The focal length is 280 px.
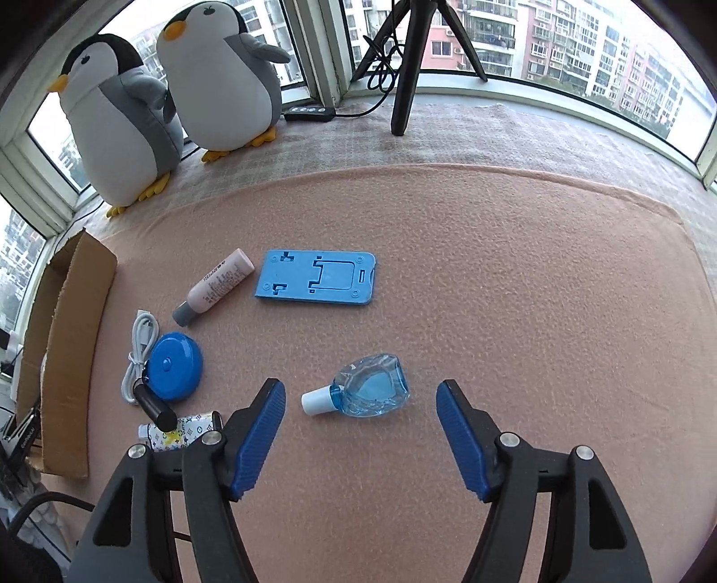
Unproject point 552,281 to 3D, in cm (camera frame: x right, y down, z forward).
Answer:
(13.2, -2.1, 15.6)

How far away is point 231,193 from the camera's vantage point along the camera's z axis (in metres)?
0.232

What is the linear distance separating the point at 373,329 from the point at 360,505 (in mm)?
101

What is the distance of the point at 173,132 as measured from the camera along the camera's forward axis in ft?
0.820

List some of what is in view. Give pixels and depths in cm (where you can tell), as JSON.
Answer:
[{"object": "patterned tube", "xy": [179, 432], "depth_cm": 13.9}, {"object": "pink tube", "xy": [215, 287], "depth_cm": 17.1}, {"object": "white cable", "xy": [138, 350]}, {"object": "round blue case", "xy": [175, 367], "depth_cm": 15.5}, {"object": "black cylinder", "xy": [154, 406], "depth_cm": 13.6}, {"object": "small clear blue bottle", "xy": [371, 390]}]

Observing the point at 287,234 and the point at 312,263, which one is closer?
the point at 312,263

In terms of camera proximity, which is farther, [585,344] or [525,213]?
[525,213]

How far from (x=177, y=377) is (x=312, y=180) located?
7.50 inches

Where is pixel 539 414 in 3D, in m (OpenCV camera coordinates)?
(0.103, 0.059, 0.127)

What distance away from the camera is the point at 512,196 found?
0.619 ft

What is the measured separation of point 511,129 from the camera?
0.232m

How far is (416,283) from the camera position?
0.169m

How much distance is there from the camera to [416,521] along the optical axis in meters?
0.115

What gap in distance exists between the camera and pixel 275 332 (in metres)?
0.169

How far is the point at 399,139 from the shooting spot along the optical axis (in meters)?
0.235

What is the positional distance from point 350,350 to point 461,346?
0.064m

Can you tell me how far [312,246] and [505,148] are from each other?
22.0 centimetres

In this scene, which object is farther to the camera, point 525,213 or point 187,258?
point 187,258
